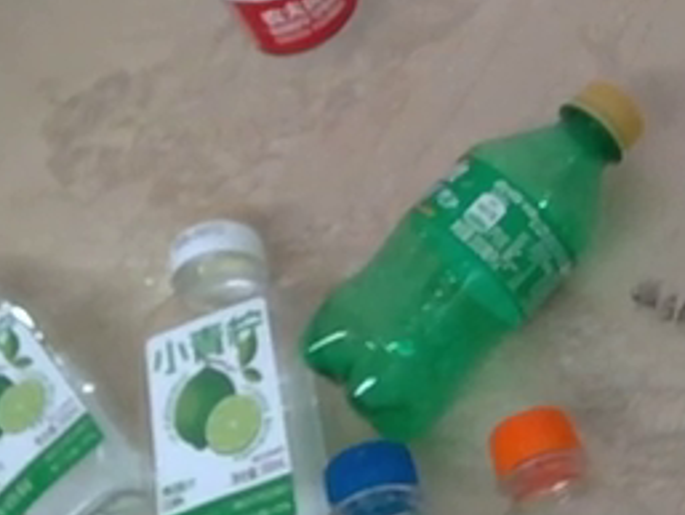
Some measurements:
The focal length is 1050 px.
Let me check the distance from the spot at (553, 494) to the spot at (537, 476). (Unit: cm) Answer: About 0.9 cm apart.
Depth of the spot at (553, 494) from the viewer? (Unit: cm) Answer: It's roughly 33.7 cm from the lens.
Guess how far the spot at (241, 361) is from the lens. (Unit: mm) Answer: Roughly 412 mm from the viewpoint.
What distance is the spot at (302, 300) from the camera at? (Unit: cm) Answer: Its depth is about 46.6 cm.
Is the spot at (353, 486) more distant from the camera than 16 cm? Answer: yes
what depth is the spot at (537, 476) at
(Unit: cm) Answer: It's roughly 34.3 cm from the lens.
